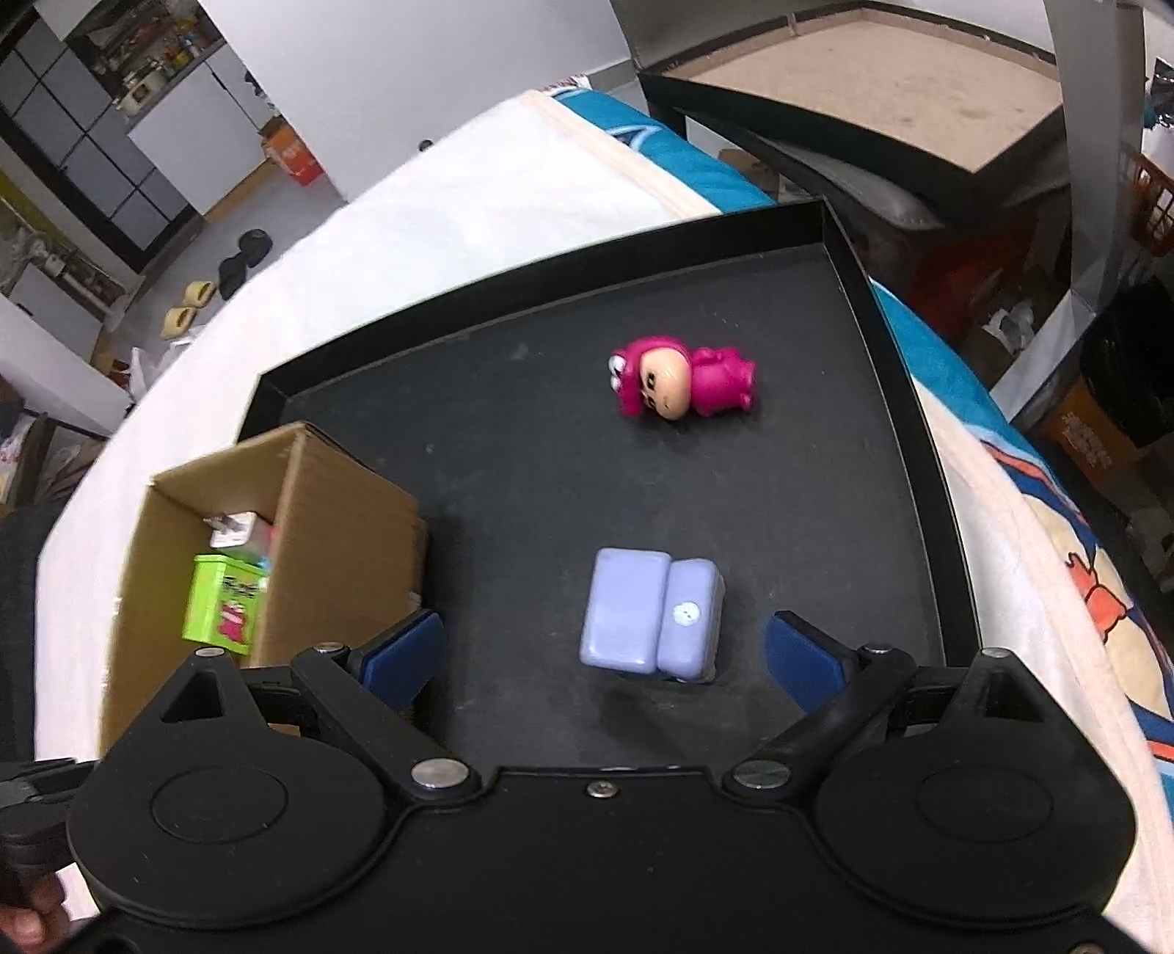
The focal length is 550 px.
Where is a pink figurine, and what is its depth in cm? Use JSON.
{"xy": [654, 372], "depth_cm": 22.9}
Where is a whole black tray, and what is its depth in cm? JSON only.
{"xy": [478, 398], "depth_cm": 29.7}
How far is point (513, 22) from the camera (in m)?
0.998
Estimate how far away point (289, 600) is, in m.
0.165
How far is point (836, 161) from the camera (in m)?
0.318
